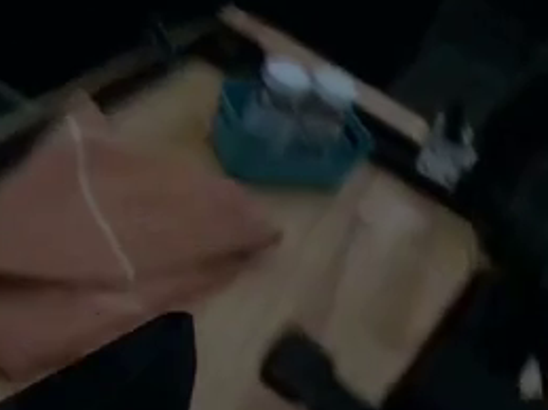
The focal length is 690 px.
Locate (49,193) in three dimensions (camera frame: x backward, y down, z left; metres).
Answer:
(-0.520, -0.008, 0.163)

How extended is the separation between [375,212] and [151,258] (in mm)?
293

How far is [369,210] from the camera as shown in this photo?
0.719 meters

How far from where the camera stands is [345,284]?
61.1 cm

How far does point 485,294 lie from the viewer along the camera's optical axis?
1.160 feet

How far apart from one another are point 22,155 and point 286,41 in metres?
0.488

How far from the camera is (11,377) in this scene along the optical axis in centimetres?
41.3

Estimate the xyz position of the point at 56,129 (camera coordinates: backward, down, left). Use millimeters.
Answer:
(-561, -59, 170)

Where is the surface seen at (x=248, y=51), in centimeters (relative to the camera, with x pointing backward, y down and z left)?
(-85.2, -18.7, 2.9)

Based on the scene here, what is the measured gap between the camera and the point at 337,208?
698 millimetres

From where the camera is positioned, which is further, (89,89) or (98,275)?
(89,89)

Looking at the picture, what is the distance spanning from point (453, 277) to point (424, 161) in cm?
18.0

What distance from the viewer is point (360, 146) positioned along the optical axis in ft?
2.360

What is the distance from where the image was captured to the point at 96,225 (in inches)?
20.40

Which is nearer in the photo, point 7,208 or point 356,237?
point 7,208

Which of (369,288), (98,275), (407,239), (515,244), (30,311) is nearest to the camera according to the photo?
(515,244)

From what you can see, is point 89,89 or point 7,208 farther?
point 89,89

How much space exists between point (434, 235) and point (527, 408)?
0.454 meters

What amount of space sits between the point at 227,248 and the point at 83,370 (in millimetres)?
449

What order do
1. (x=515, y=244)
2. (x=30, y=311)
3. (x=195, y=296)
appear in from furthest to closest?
(x=195, y=296)
(x=30, y=311)
(x=515, y=244)

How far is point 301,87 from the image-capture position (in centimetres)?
62.4

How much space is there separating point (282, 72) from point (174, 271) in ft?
0.717

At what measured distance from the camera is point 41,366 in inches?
16.64
